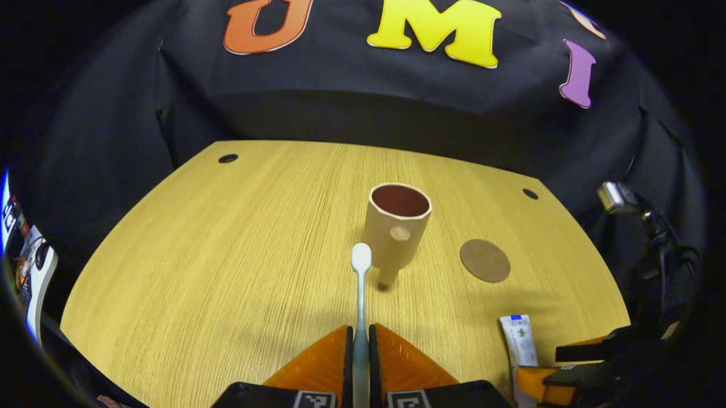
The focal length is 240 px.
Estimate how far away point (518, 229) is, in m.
0.394
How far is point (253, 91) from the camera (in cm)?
45.8
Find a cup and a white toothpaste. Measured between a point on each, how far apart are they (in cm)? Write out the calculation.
Cup: at (399, 204), depth ~ 29.0 cm
White toothpaste: at (515, 323), depth ~ 23.1 cm
Offset across the image ~ 22.1 cm
Depth offset = 29.0 - 23.1 = 5.9 cm
Distance = sqrt(offset across the image**2 + depth offset**2) = sqrt(22.1**2 + 5.9**2) = 22.9 cm
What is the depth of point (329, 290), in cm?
26.5
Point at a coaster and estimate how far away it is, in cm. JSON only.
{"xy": [485, 261], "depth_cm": 31.8}
